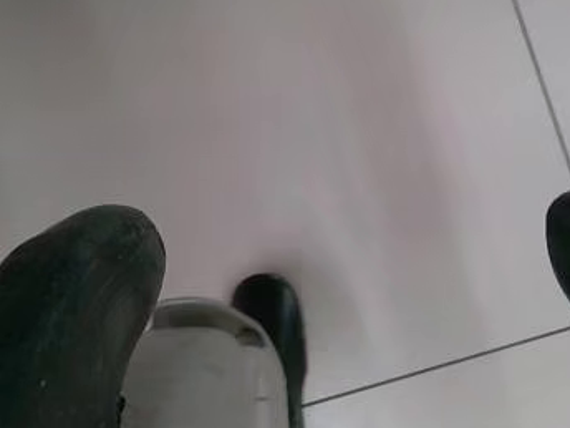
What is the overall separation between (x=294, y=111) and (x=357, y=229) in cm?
13.1

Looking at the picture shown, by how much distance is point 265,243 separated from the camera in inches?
25.57

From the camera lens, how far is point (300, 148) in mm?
657

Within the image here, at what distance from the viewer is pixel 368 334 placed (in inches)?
25.22

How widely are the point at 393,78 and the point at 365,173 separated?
10.0 centimetres

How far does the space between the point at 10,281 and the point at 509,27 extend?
2.225 ft

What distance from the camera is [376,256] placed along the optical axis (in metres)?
0.647

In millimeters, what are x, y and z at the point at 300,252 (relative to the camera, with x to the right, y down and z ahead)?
(16, 36, 649)

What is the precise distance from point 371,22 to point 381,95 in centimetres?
7.7

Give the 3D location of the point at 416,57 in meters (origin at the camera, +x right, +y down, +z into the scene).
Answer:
(0.134, -0.158, 0.664)

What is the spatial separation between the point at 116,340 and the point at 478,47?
646 mm

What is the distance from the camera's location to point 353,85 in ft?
2.172

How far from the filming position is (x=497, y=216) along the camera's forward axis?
0.653 meters

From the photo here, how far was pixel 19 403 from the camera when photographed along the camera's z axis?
6.2cm

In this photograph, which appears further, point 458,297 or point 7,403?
point 458,297

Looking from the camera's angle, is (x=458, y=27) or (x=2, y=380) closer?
(x=2, y=380)

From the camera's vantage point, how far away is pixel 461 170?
65.7 centimetres

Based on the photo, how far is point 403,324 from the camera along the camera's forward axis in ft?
2.103

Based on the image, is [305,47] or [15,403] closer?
[15,403]

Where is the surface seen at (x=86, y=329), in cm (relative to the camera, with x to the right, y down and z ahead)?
(-2.1, 1.2, 7.5)
